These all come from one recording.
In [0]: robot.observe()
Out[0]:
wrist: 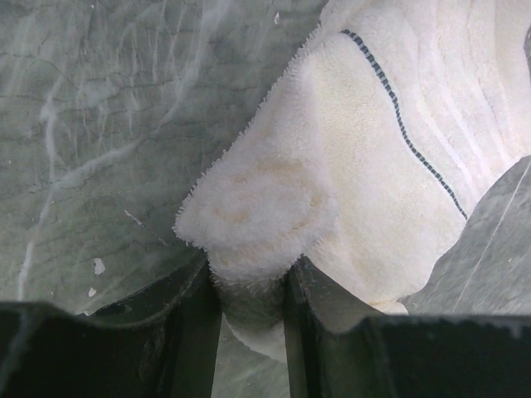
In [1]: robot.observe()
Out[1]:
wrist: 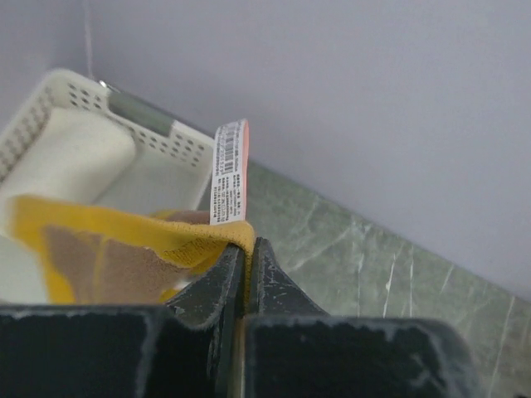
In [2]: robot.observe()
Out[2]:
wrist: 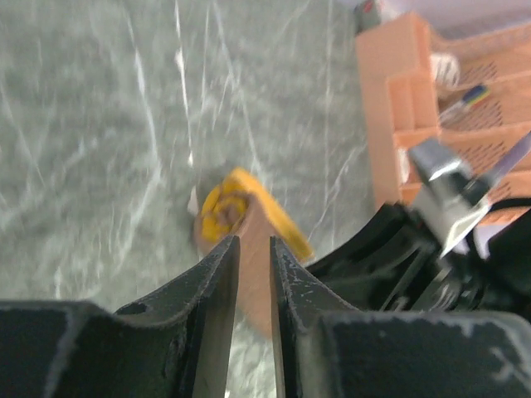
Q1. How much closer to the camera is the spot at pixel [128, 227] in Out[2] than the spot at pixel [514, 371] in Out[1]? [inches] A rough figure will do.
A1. 14 in.

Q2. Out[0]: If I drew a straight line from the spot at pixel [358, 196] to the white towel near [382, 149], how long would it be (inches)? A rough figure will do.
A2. 1 in.

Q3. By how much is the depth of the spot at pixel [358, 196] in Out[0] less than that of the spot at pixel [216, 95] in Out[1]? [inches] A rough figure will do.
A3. 12 in.

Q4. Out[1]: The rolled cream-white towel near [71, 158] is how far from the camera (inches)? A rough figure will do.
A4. 15 in.

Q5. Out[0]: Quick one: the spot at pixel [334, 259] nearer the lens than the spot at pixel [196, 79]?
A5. No.

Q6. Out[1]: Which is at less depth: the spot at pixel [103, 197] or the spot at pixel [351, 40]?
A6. The spot at pixel [351, 40].

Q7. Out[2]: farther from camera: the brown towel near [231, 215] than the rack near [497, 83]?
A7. No.

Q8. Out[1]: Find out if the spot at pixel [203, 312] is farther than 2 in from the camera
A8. Yes.

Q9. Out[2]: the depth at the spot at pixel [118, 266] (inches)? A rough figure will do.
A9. 10 in.

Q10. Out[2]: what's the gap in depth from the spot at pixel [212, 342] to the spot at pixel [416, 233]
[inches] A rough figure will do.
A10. 7 in.

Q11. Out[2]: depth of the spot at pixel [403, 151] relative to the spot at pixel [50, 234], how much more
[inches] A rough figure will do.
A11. 13 in.

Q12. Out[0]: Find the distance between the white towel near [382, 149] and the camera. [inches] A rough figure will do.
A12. 6 in.

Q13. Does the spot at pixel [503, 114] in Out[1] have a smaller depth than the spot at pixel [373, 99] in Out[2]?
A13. Yes.

